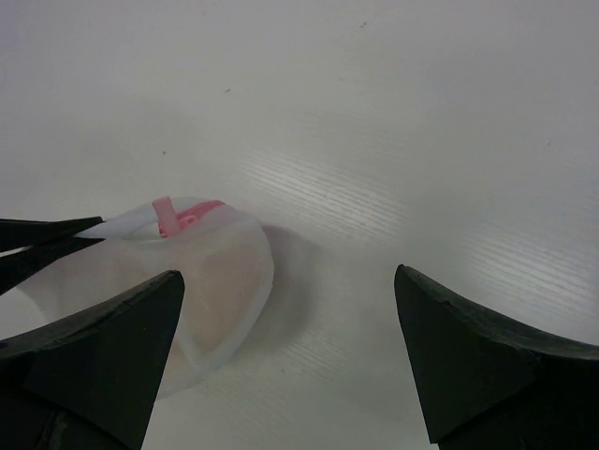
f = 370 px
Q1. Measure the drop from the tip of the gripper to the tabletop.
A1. approx. 16.3 cm

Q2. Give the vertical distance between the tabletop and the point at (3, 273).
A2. approx. 18.9 cm

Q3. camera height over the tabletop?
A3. approx. 29.9 cm

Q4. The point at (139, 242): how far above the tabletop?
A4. approx. 11.5 cm

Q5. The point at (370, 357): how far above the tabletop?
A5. approx. 0.0 cm

